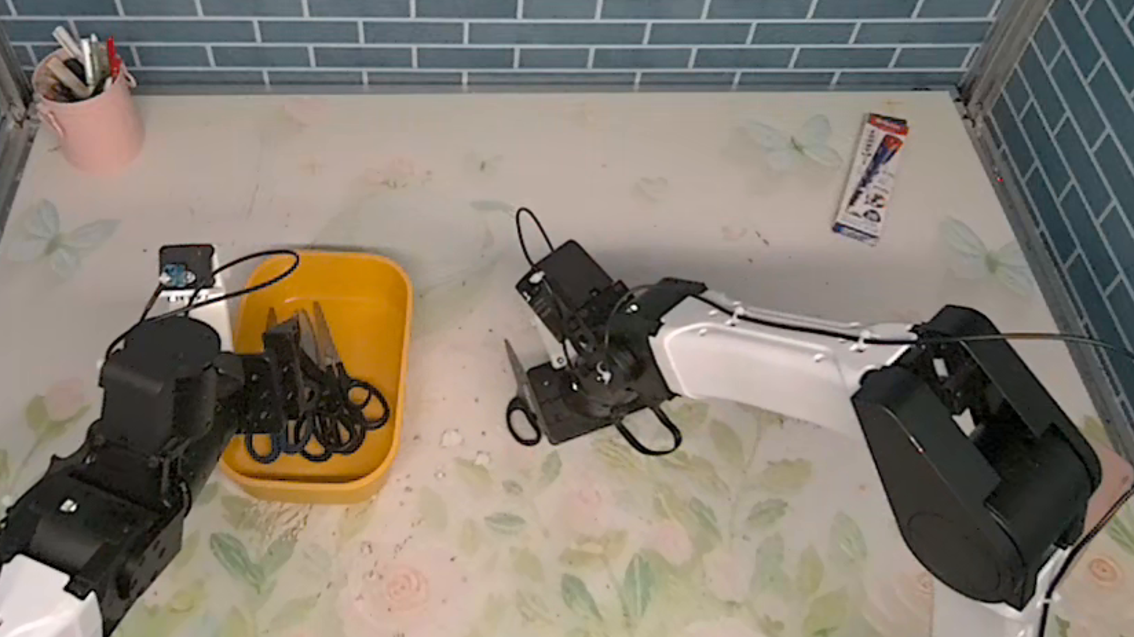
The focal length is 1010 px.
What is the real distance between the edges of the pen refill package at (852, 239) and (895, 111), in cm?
19.1
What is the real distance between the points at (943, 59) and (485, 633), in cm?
88.2
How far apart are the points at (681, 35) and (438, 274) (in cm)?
42.2
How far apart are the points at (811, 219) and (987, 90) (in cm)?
33.1
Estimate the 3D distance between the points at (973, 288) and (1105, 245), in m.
0.136
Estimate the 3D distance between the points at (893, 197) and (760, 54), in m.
0.233
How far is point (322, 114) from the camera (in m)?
1.227
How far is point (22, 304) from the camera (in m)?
1.046
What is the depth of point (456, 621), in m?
0.845
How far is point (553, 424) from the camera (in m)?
0.859
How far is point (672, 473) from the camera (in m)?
0.932
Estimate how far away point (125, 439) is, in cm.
59.1
